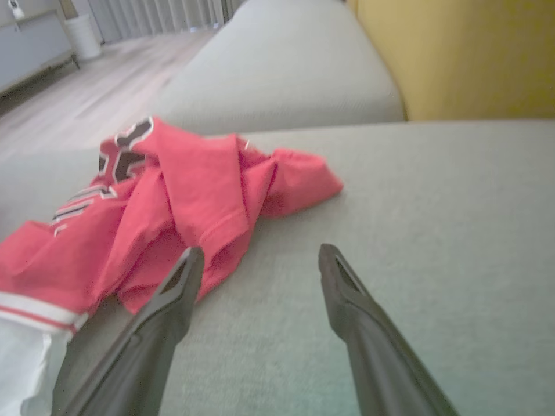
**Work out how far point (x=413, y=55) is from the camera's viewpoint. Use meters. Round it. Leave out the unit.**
0.6

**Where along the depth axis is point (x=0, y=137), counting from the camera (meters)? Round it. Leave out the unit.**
1.6

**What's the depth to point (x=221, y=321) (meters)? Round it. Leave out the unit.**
0.2

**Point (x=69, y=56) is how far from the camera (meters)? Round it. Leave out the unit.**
2.6

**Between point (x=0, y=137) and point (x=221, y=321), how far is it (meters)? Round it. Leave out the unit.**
2.2

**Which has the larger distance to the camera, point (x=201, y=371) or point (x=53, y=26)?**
point (x=53, y=26)

